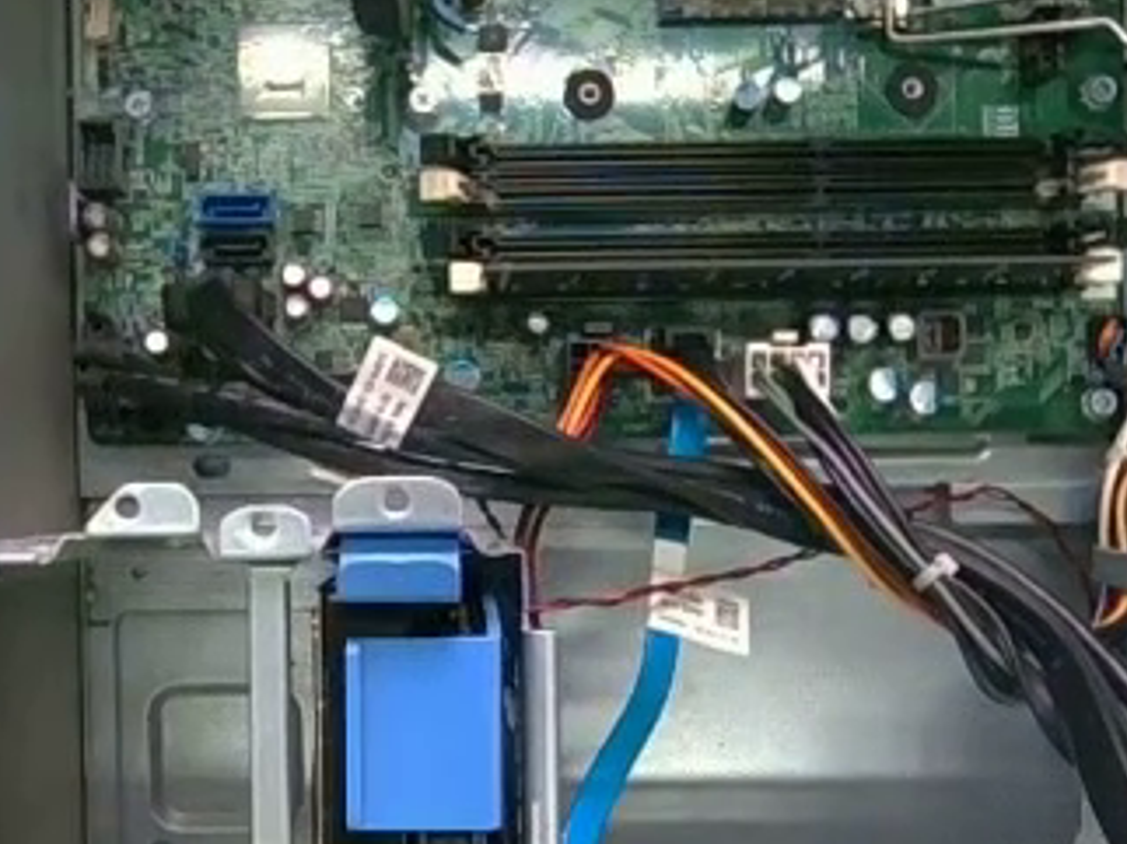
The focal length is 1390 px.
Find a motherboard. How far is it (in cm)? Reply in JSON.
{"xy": [484, 43], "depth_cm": 32.4}
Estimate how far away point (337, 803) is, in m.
0.193
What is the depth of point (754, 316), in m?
0.320
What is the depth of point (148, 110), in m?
0.324
